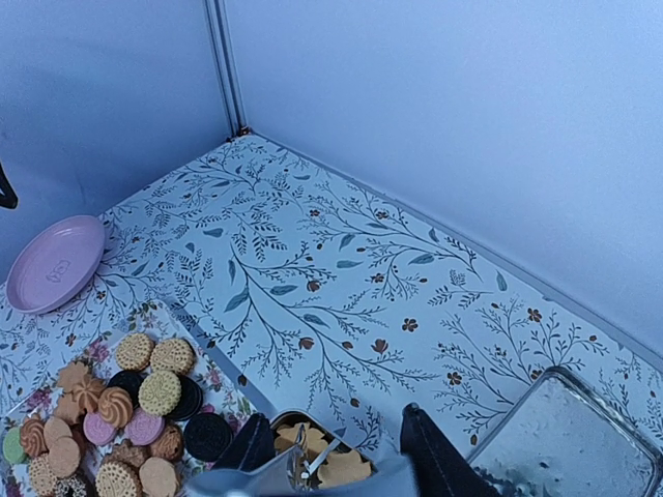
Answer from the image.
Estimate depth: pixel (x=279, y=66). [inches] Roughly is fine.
Approx. 21 inches

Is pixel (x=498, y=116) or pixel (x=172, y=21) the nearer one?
Pixel (x=498, y=116)

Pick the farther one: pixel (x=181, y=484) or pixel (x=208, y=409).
Pixel (x=208, y=409)

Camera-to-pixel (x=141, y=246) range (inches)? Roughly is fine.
Approx. 18 inches

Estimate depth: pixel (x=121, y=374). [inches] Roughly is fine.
Approx. 12 inches

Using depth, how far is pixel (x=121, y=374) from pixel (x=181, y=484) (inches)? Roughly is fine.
Approx. 5 inches

